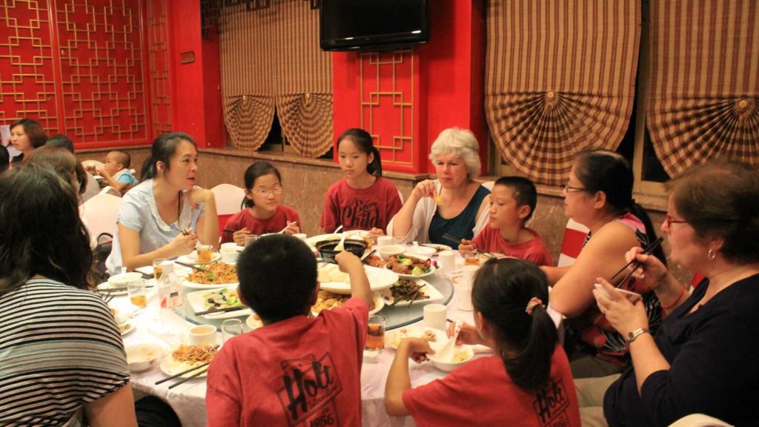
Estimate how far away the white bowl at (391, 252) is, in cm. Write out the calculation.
Opposite edges: (379, 255), (404, 245)
Actual size ≈ 12.3 cm
Apparent size = √((404 - 379)² + (255 - 245)²) = 27 px
Focal length ≈ 590 px
Depth = focal length · actual size / apparent size = 590 · 12.3 / 27 = 268.8 cm
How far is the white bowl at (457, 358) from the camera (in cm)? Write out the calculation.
Opposite edges: (429, 363), (472, 347)
Actual size ≈ 13.3 cm
Apparent size = √((472 - 429)² + (363 - 347)²) = 46 px
Depth = focal length · actual size / apparent size = 590 · 13.3 / 46 = 170.6 cm
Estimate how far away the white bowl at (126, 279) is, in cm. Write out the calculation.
Opposite edges: (107, 285), (142, 274)
Actual size ≈ 14.9 cm
Apparent size = √((142 - 107)² + (285 - 274)²) = 37 px
Depth = focal length · actual size / apparent size = 590 · 14.9 / 37 = 237.6 cm
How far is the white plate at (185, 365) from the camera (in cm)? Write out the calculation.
Opposite edges: (158, 364), (206, 368)
Actual size ≈ 13.8 cm
Apparent size = √((206 - 158)² + (368 - 364)²) = 48 px
Depth = focal length · actual size / apparent size = 590 · 13.8 / 48 = 169.6 cm
